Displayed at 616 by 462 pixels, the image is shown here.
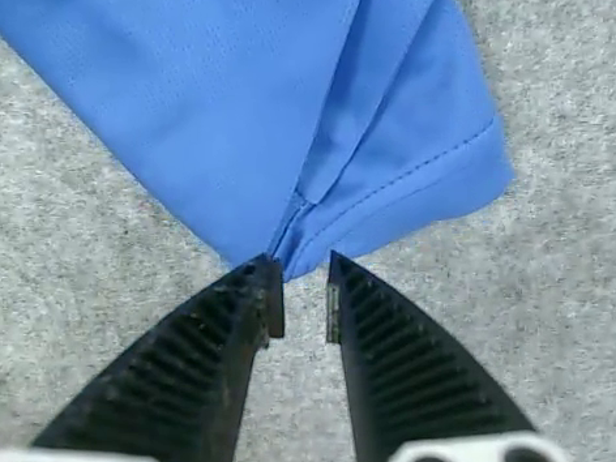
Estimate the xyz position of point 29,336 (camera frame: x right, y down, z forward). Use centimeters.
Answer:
(-10.7, 4.0, 23.5)

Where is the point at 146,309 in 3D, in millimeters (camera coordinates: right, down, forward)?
(-61, 30, 229)

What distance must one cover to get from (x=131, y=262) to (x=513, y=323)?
0.148 meters

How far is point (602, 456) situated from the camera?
0.275m

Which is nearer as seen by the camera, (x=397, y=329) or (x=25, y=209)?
(x=397, y=329)

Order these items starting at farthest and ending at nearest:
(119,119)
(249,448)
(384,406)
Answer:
1. (249,448)
2. (119,119)
3. (384,406)

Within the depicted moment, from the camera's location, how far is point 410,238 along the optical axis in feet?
0.705

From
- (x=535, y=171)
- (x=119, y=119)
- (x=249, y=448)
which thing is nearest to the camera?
(x=119, y=119)

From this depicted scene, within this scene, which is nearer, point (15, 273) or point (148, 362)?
point (148, 362)

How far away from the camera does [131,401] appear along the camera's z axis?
0.092 metres

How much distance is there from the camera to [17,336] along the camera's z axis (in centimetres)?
23.5

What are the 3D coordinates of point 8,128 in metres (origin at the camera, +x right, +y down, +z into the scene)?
(-0.097, -0.033, 0.193)

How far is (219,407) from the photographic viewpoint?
0.097 m

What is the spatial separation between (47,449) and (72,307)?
15.8 centimetres

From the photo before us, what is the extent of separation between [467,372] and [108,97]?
0.124 m

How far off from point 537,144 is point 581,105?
1.8cm

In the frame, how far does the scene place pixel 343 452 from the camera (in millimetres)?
271

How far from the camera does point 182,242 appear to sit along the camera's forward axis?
0.215 meters

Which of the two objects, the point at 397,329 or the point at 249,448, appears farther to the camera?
the point at 249,448

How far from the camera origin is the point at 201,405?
0.306 ft

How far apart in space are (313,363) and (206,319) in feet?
0.453

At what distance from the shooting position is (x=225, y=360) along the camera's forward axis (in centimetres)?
10.3

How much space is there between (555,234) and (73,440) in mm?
181
